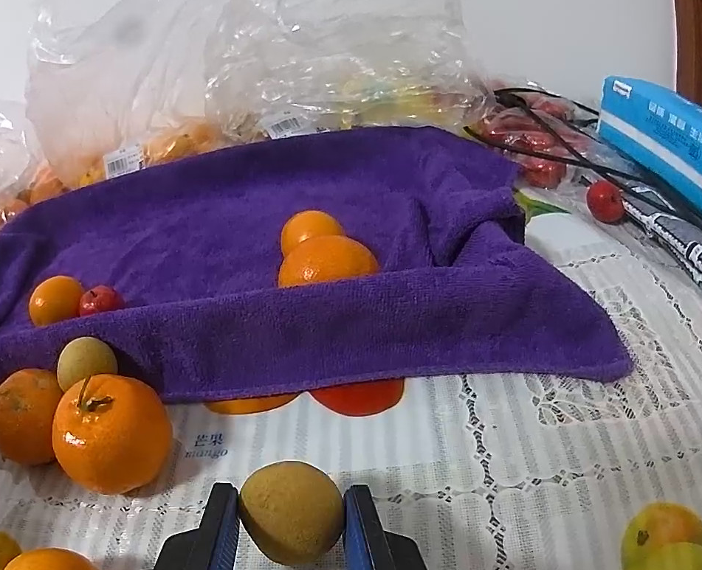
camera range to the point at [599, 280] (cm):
21
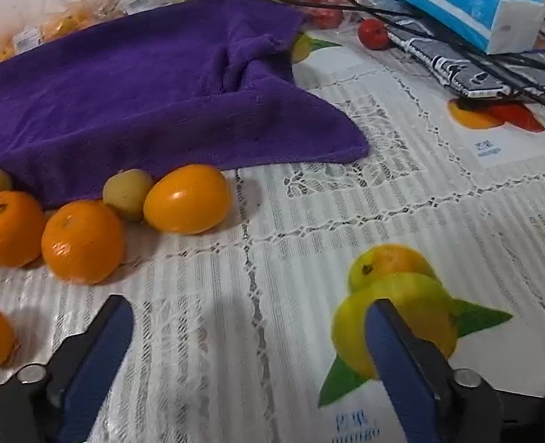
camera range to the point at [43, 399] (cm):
6
